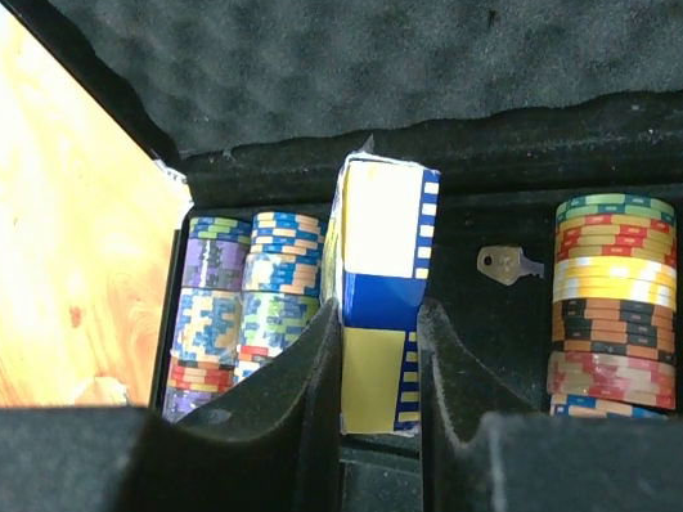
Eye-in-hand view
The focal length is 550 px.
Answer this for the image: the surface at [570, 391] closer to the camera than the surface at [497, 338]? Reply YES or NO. YES
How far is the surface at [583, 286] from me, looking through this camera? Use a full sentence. Relative to the camera, the surface at [583, 286] sits at a depth of 16.9 cm.
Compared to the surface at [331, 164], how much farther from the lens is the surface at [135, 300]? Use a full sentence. The surface at [135, 300] is more remote from the camera than the surface at [331, 164] by 13.4 cm.
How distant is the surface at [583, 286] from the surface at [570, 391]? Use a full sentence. From the surface at [570, 391] to the surface at [583, 286] it is 3.3 cm.
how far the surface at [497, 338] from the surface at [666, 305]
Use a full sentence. The distance from the surface at [497, 338] to the surface at [666, 305] is 7.4 cm.
